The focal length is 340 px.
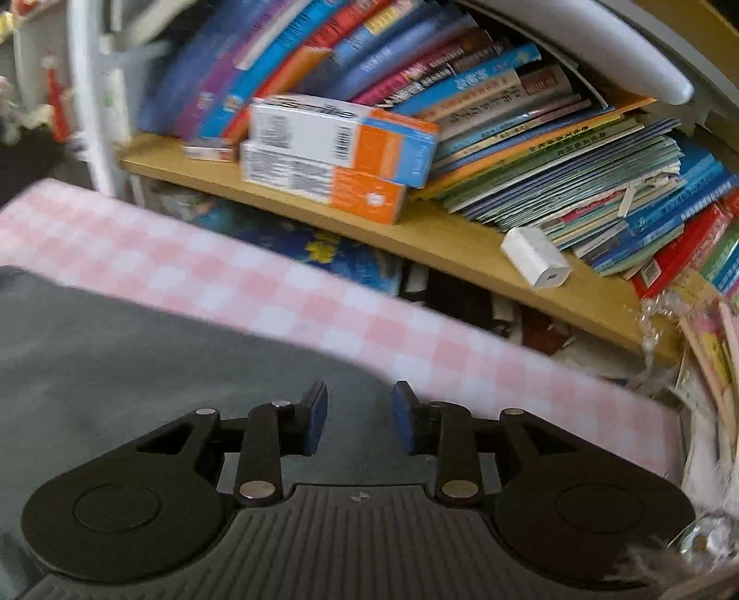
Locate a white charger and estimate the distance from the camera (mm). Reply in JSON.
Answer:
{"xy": [536, 259], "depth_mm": 243}

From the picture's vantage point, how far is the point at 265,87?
270 millimetres

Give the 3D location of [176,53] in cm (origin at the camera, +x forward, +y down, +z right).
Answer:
(26.7, -28.6, -20.5)

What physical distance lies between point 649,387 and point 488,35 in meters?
0.359

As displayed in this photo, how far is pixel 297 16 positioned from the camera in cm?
21.5

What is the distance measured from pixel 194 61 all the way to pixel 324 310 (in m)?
0.304

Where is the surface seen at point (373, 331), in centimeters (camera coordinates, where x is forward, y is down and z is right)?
(25.3, 1.7, 1.1)

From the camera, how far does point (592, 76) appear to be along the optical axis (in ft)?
0.559

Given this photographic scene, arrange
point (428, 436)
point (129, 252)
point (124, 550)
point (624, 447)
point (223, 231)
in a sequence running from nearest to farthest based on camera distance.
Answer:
point (124, 550)
point (428, 436)
point (624, 447)
point (129, 252)
point (223, 231)

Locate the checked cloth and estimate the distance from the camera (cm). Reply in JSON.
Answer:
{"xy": [231, 273], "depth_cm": 26.9}

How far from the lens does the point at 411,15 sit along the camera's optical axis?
195 mm

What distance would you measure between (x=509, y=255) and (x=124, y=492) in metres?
0.290

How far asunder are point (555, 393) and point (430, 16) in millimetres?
315

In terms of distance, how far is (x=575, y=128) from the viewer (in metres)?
0.205

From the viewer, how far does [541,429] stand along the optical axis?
0.074 m

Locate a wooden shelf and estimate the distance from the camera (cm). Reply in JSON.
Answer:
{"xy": [416, 236], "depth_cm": 27.5}

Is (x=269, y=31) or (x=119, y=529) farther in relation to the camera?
(x=269, y=31)

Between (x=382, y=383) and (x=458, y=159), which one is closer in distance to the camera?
(x=382, y=383)

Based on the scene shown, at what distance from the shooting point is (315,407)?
101mm

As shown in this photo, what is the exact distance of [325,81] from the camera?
25.5 cm
